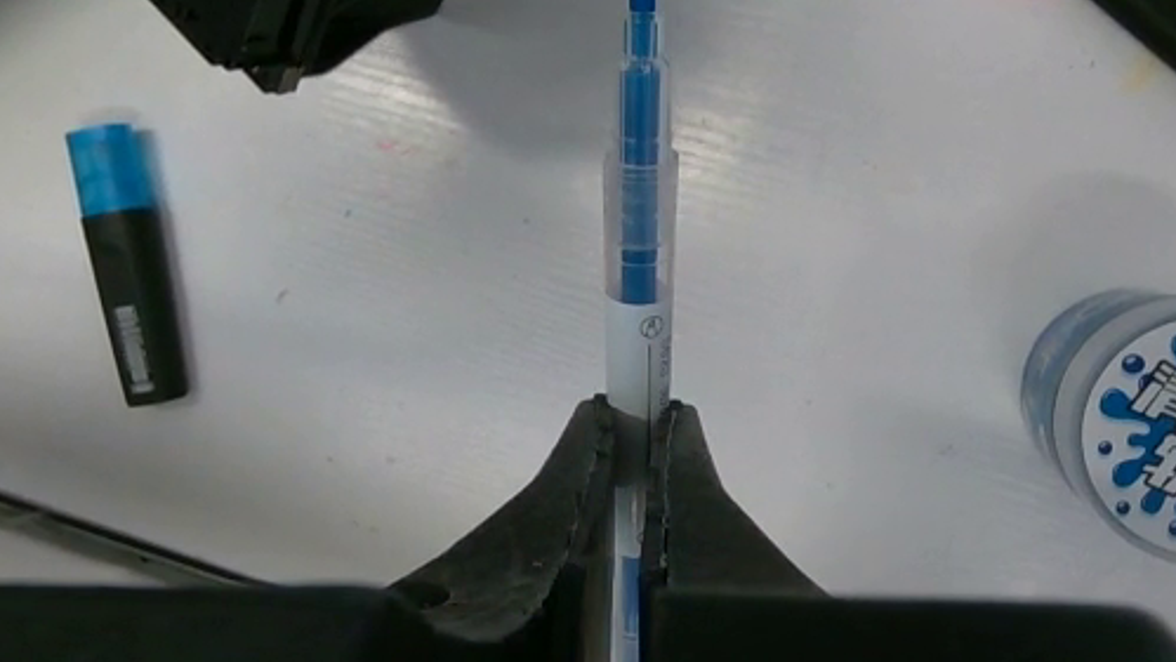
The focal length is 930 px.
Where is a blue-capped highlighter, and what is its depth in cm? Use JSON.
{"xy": [119, 206], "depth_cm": 33.6}
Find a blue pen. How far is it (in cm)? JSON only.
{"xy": [642, 159], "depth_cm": 12.0}
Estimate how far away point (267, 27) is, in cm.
22.7
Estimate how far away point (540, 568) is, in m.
0.082
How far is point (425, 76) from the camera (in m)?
0.323
